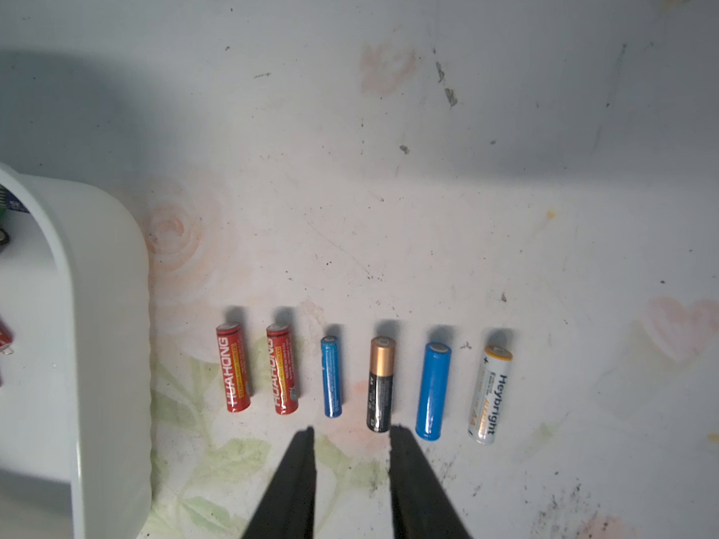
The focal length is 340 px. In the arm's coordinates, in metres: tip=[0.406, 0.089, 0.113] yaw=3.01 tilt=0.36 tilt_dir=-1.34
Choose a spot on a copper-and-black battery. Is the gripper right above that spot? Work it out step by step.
Copper-and-black battery: pixel (384, 344)
Going straight down, the gripper lands at: (365, 318)
Offset right in the picture ≈ 0.011 m
Offset up in the picture ≈ -0.011 m
Picture right, in the arm's axes = (cos(yaw), sin(yaw)) = (cos(3.01), sin(3.01)) = (-0.991, 0.131)
Picture up, in the arm's axes = (-sin(yaw), cos(yaw)) = (-0.131, -0.991)
Move = offset right * picture right + offset up * picture up = 0.011 * (-0.991, 0.131) + (-0.011) * (-0.131, -0.991) = (-0.009, 0.012) m
New position = tip + move = (0.406, 0.089) + (-0.009, 0.012) = (0.397, 0.101) m
Length of the move = sqrt((-0.009)^2 + 0.012^2) = 0.015 m
Lined up (within 0.02 m)? 0.015 < 0.02, so yes
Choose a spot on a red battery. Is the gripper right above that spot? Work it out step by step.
Red battery: pixel (277, 332)
Going straight down, the gripper lands at: (365, 318)
Offset right in the picture ≈ -0.048 m
Offset up in the picture ≈ -0.006 m
Picture right, in the arm's axes = (cos(yaw), sin(yaw)) = (cos(3.01), sin(3.01)) = (-0.991, 0.131)
Picture up, in the arm's axes = (-sin(yaw), cos(yaw)) = (-0.131, -0.991)
Move = offset right * picture right + offset up * picture up = -0.048 * (-0.991, 0.131) + (-0.006) * (-0.131, -0.991) = (0.048, 0.000) m
New position = tip + move = (0.406, 0.089) + (0.048, 0.000) = (0.454, 0.089) m
Length of the move = sqrt(0.048^2 + 0.000^2) = 0.048 m
Lined up (within 0.02 m)? 0.048 >= 0.02, so no
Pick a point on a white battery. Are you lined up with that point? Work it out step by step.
White battery: pixel (497, 359)
Going straight down, the gripper lands at: (365, 318)
Offset right in the picture ≈ 0.069 m
Offset up in the picture ≈ -0.014 m
Picture right, in the arm's axes = (cos(yaw), sin(yaw)) = (cos(3.01), sin(3.01)) = (-0.991, 0.131)
Picture up, in the arm's axes = (-sin(yaw), cos(yaw)) = (-0.131, -0.991)
Move = offset right * picture right + offset up * picture up = 0.069 * (-0.991, 0.131) + (-0.014) * (-0.131, -0.991) = (-0.067, 0.023) m
New position = tip + move = (0.406, 0.089) + (-0.067, 0.023) = (0.339, 0.112) m
Length of the move = sqrt((-0.067)^2 + 0.023^2) = 0.071 m
Lined up (within 0.02 m)? 0.071 >= 0.02, so no
